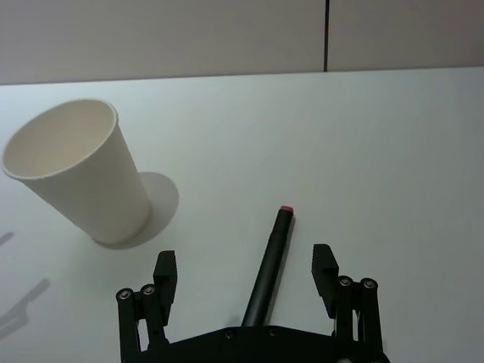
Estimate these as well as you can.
Q: I need the width of the cup at x=80, y=168.
Options: 8.2 centimeters | 5.7 centimeters
A: 8.2 centimeters
Q: Estimate the actual length of the cup at x=80, y=168.
Options: 26.4 centimeters | 108.6 centimeters | 53.6 centimeters | 13.0 centimeters
A: 13.0 centimeters
Q: Give me the range from the camera to the pen at x=269, y=265.
Options: 26.6 centimeters | 12.6 centimeters
A: 26.6 centimeters
